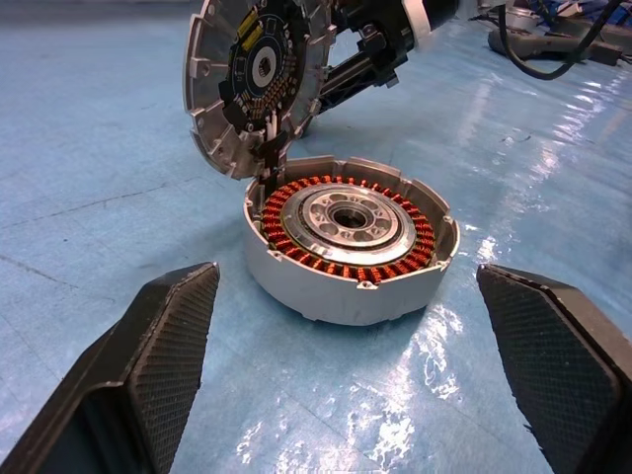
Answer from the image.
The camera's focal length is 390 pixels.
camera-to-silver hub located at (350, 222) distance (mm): 182
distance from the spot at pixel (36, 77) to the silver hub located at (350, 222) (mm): 313
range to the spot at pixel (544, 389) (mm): 72
